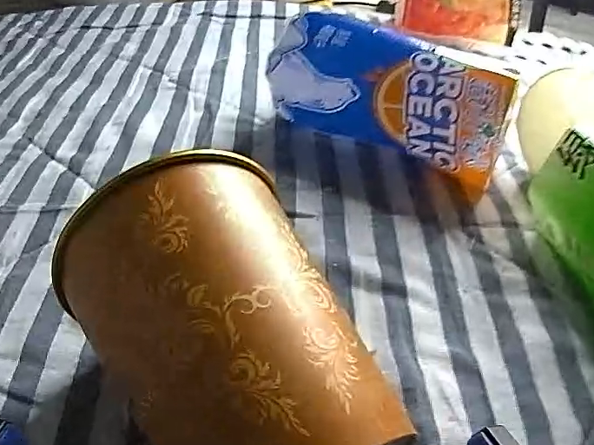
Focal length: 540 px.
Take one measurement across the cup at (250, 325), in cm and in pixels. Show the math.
Actual span ≈ 5.3 cm
Endpoints: (130, 396), (326, 282)
Apparent span = √((326 - 130)² + (396 - 282)²) = 227 px
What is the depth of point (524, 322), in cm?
18.7
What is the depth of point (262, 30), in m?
0.427
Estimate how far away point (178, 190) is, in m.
0.130
